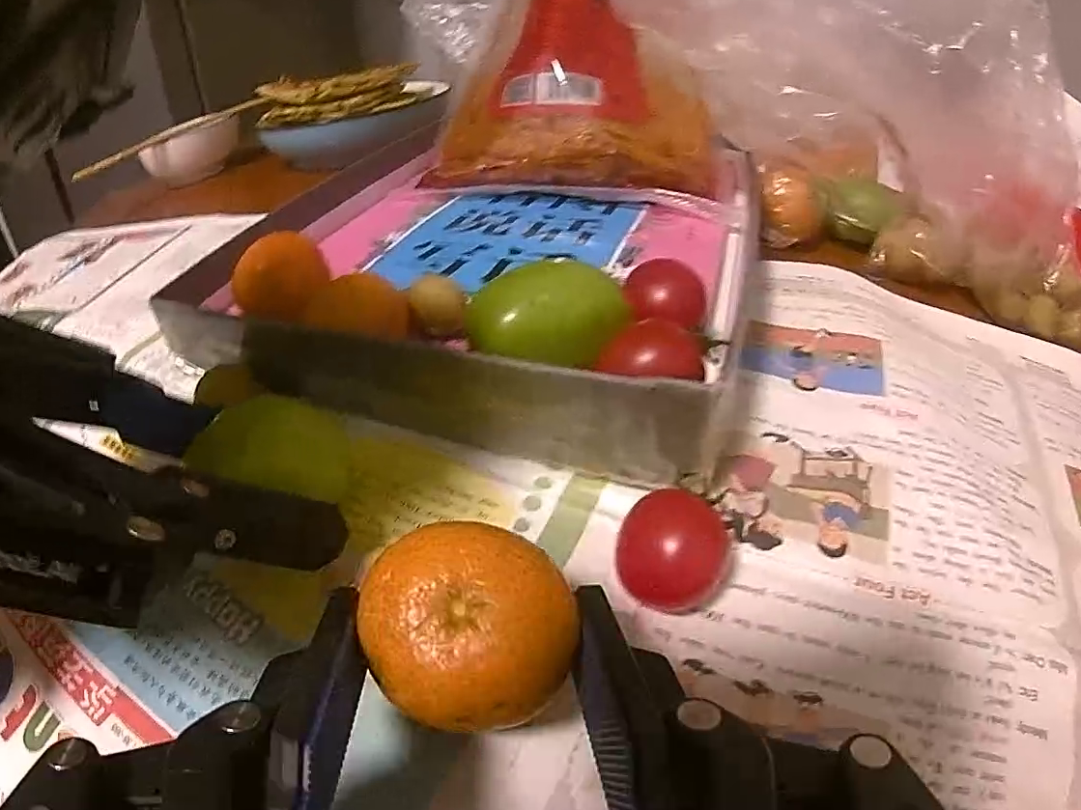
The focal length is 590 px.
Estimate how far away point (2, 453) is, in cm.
8.7
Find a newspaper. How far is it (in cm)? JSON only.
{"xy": [952, 578], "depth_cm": 12.8}
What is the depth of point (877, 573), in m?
0.14
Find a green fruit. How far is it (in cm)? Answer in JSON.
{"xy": [560, 313], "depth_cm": 16.1}
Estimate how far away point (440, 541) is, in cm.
10.6
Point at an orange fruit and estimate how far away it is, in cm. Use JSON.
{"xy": [469, 618], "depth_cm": 9.4}
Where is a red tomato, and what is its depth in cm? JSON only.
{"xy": [672, 544], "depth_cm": 13.1}
